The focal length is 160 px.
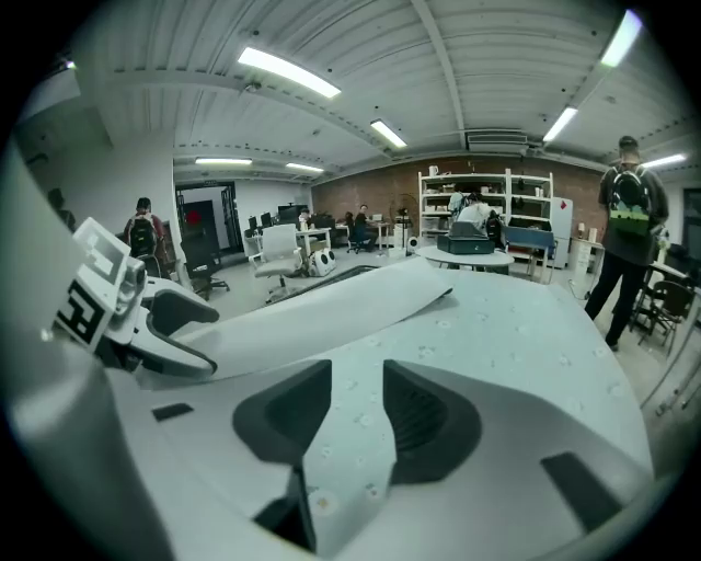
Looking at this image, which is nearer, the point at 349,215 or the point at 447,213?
the point at 447,213

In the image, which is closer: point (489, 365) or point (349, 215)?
point (489, 365)

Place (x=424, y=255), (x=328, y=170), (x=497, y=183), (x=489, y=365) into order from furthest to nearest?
(x=328, y=170) > (x=497, y=183) > (x=424, y=255) > (x=489, y=365)

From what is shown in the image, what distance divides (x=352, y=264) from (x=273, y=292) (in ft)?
5.762

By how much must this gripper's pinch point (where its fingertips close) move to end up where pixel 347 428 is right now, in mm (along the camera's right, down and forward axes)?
(-2, 87, 17)

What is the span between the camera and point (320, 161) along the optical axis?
4477 millimetres

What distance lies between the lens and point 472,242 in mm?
685

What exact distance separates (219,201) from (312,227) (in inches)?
166.93

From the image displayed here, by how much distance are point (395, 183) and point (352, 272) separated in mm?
4838

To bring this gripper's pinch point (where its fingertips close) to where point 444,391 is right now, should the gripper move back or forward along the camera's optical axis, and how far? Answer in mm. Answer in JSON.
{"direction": "back", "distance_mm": 53}

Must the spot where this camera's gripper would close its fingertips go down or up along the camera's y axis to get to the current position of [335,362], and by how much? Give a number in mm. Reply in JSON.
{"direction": "down", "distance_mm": 59}

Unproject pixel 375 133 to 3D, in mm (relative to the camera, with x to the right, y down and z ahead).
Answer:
(399, -3254, 2974)

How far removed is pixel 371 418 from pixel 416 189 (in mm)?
5033

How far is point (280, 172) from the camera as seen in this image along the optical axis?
4.367m

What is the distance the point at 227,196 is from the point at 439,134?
631.0 centimetres

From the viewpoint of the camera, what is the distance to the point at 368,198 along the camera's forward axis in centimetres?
498.4

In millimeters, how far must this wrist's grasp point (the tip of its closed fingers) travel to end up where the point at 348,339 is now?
151

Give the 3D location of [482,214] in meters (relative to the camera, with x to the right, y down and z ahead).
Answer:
(1.354, -0.701, 1.472)

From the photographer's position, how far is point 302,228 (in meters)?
2.777

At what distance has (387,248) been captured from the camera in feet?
16.190

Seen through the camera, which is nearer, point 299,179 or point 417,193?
point 417,193

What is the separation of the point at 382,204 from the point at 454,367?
206.21 inches

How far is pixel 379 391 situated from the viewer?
16.0cm

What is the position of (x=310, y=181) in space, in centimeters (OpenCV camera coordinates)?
(-176.0, -368.7, 559.6)

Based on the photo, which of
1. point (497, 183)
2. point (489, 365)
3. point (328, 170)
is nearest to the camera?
point (489, 365)

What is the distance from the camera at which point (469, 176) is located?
2.873 m

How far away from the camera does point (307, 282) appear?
249.4 centimetres
